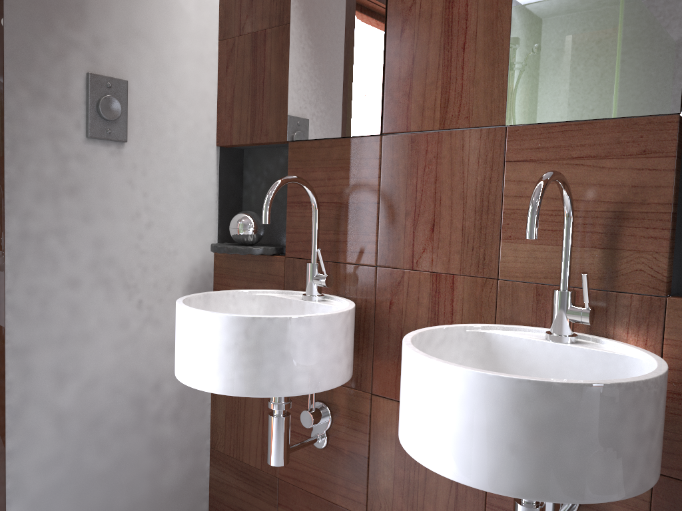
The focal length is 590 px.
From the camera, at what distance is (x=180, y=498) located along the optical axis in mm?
1813

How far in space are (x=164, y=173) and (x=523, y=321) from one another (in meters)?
1.07

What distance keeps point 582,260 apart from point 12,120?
1287mm

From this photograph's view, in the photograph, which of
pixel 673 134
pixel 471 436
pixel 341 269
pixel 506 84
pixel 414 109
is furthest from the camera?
pixel 341 269

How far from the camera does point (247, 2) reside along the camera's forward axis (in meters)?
1.71

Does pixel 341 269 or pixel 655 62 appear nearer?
pixel 655 62

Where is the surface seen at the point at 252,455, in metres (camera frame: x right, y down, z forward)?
(-0.26, 0.60, 1.76)

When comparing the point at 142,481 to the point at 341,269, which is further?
the point at 142,481

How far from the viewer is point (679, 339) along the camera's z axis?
103cm

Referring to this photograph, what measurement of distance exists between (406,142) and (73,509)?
1277 mm

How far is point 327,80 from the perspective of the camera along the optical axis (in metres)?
1.52

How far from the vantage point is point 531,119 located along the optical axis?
1177mm

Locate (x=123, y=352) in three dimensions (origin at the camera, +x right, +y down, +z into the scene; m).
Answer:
(-0.60, 0.27, 1.63)

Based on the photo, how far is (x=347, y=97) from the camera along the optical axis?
1.47 meters

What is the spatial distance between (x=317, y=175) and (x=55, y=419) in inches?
35.9

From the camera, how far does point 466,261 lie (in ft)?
4.21

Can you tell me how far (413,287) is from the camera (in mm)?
1374

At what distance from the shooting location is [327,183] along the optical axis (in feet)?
5.03

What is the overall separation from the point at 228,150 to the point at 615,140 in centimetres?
116

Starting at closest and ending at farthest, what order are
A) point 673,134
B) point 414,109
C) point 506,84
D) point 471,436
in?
point 471,436, point 673,134, point 506,84, point 414,109

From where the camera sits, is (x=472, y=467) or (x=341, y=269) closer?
(x=472, y=467)

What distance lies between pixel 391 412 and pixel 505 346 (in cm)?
40

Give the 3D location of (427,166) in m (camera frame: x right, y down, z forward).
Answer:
(0.20, -0.20, 1.34)
